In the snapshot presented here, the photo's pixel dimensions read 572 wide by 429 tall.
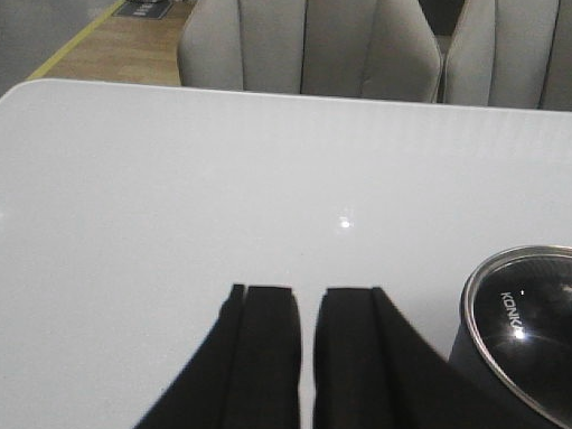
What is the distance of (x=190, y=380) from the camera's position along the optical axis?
0.086 m

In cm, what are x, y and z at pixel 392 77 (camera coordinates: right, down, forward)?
(20.2, -25.9, 102.7)

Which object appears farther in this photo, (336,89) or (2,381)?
(336,89)

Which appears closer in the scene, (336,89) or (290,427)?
(290,427)

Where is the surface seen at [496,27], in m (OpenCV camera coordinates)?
(0.406, -0.361, 1.037)

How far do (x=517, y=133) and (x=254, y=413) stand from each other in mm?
779

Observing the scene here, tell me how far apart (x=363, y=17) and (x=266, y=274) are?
693mm

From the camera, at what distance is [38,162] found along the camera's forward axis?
636 mm

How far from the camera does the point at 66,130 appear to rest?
69.8 centimetres

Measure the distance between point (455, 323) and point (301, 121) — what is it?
15.30 inches

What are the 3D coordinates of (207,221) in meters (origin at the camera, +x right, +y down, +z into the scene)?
(-0.080, 0.007, 0.569)

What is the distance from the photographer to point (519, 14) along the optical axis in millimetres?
1041

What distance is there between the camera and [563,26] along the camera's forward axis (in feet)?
3.484

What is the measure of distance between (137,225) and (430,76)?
65.3 centimetres

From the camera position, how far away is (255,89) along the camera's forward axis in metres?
1.070

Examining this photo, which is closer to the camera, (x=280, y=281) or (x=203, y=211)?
(x=280, y=281)

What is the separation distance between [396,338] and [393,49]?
0.990 meters

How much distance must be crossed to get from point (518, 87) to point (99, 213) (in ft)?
2.888

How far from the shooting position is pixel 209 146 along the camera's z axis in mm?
693

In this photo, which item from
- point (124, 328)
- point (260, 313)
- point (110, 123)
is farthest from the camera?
point (110, 123)

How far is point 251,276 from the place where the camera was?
1.654 feet

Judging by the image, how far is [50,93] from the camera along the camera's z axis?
2.530 feet

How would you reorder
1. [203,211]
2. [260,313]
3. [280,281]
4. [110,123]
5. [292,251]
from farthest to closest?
[110,123] > [203,211] > [292,251] > [280,281] > [260,313]
